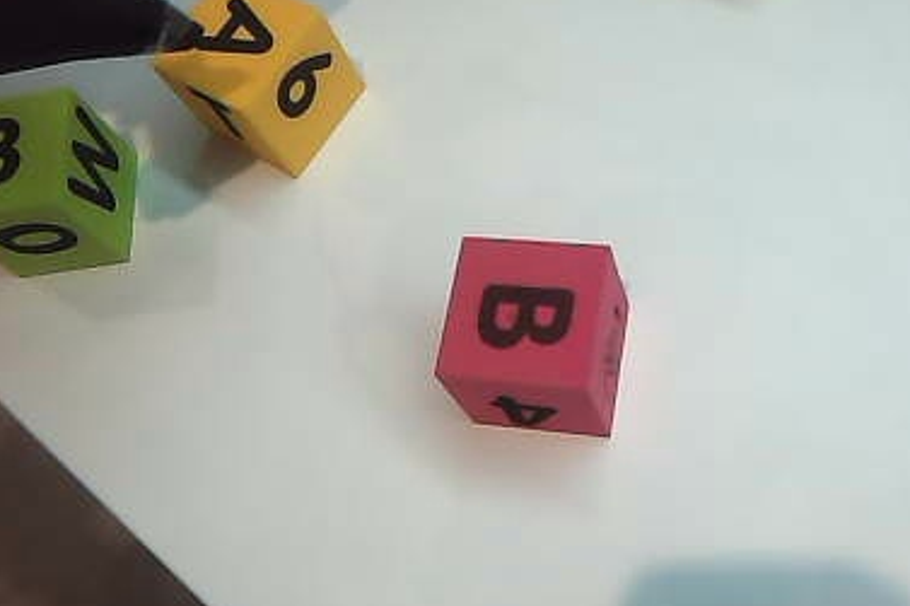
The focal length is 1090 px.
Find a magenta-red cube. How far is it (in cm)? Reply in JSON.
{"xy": [529, 353], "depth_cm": 34.6}
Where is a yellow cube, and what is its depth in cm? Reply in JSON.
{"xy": [266, 80], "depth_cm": 40.9}
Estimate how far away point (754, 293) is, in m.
0.392
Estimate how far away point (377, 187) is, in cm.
44.1
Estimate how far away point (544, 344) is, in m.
0.346
